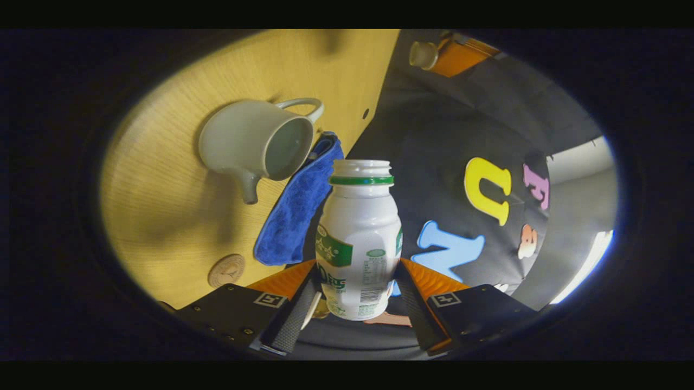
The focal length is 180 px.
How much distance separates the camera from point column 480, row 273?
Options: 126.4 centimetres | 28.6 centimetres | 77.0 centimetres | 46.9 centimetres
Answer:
46.9 centimetres
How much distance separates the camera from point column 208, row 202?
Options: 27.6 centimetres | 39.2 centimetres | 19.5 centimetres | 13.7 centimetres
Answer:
13.7 centimetres
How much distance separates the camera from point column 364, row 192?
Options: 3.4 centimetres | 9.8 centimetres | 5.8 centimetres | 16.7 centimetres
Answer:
9.8 centimetres
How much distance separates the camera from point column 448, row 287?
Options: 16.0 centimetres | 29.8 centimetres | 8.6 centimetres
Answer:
8.6 centimetres
